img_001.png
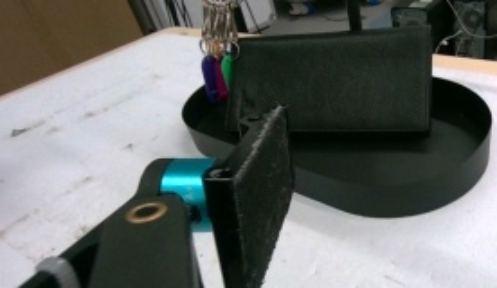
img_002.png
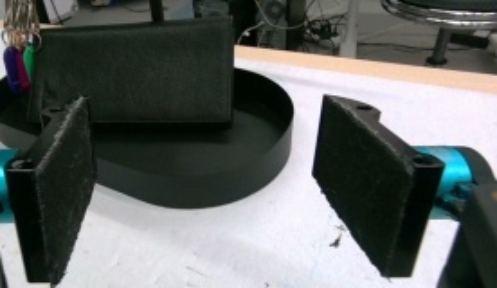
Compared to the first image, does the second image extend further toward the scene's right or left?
right

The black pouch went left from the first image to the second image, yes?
yes

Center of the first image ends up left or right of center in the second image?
left

